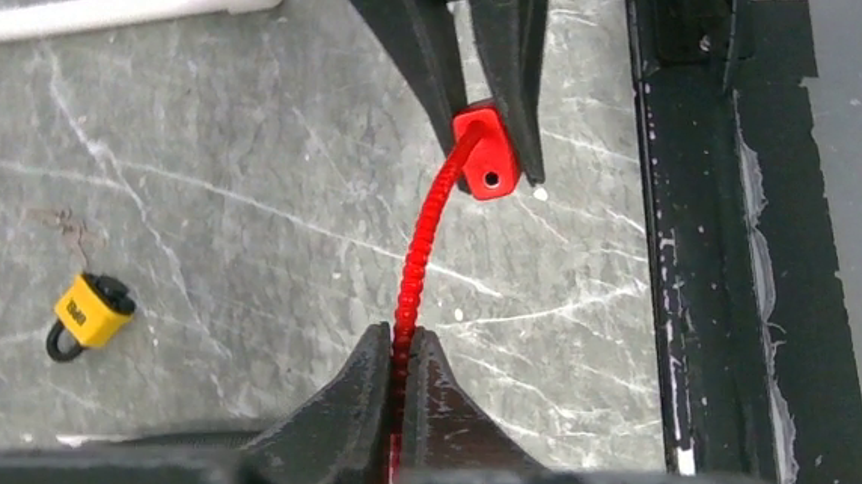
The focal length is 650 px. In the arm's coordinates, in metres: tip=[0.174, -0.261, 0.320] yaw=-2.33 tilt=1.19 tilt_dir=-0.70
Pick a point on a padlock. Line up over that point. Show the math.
Padlock: pixel (95, 303)
Where the gripper would land: (489, 424)
Offset right in the image ≈ -0.279 m
Offset up in the image ≈ 0.081 m
Image right, in the arm's axes = (cos(yaw), sin(yaw)) = (cos(-2.33), sin(-2.33)) = (-0.688, -0.725)
Image up, in the arm's axes = (-sin(yaw), cos(yaw)) = (0.725, -0.688)
Move = offset right · image right + offset up · image up = -0.279 · (-0.688, -0.725) + 0.081 · (0.725, -0.688) = (0.251, 0.147) m
New position = tip + move = (0.174, -0.261) + (0.251, 0.147) = (0.425, -0.114) m
Distance to move = √(0.251² + 0.147²) = 0.291 m
Lined up to begin with (within 0.02 m)? 0.291 ≥ 0.02, so no
